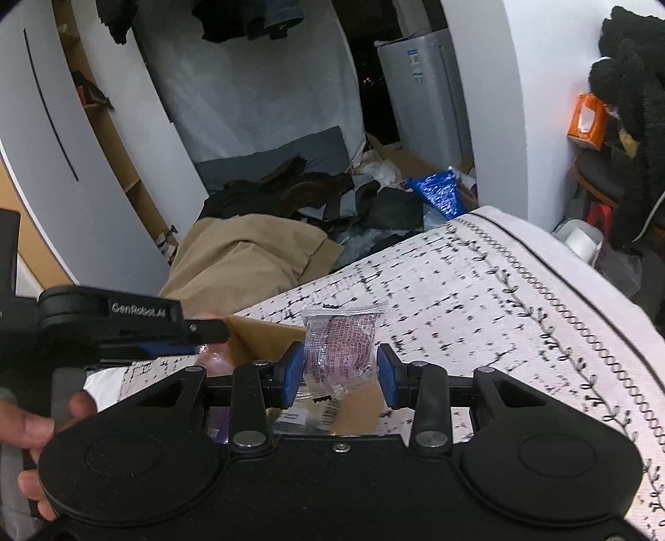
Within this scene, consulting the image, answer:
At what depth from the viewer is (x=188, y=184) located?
59.61 inches

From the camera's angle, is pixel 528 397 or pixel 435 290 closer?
pixel 528 397

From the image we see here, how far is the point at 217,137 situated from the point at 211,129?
0.06 m

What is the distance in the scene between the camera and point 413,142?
4.453 ft

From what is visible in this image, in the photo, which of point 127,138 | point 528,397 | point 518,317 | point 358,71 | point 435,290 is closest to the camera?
point 528,397

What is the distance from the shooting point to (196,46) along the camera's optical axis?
120.2 centimetres

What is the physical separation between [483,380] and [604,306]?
0.945ft

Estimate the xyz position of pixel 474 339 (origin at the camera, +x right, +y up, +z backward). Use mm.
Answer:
(135, -69, -288)

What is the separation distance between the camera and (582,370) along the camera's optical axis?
0.698ft

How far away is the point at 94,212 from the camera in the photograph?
0.88m

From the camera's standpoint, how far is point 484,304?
31.5cm

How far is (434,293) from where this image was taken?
13.80 inches

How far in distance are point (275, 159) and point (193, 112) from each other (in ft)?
1.88

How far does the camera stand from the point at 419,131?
124.9 cm

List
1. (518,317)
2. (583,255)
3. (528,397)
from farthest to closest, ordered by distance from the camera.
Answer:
(583,255), (518,317), (528,397)

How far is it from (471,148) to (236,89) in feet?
4.14

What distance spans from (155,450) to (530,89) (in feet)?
2.58

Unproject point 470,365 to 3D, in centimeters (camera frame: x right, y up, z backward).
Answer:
(12.4, -9.0, -26.9)

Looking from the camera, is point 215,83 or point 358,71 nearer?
point 215,83

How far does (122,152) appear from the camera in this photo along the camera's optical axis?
4.160 feet

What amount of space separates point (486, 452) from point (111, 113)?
1.90 meters

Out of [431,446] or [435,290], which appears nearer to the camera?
[431,446]

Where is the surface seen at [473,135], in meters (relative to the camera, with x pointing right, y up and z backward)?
(0.379, 0.393, -0.769)
